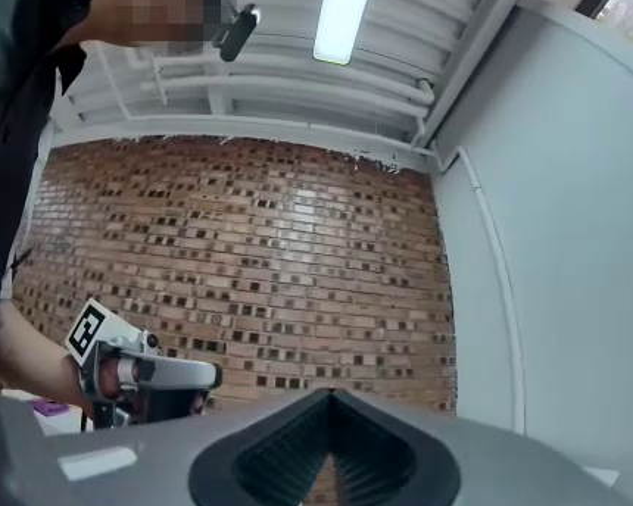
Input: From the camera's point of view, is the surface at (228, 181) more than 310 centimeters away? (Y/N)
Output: N
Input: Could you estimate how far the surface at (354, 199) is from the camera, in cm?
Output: 132.1 centimeters
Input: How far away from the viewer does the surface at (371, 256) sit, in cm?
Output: 116.2 centimeters
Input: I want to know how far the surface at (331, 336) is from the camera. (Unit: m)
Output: 0.956 meters
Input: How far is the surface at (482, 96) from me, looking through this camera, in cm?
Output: 99.4 centimeters
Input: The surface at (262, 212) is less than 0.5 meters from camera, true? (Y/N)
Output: N
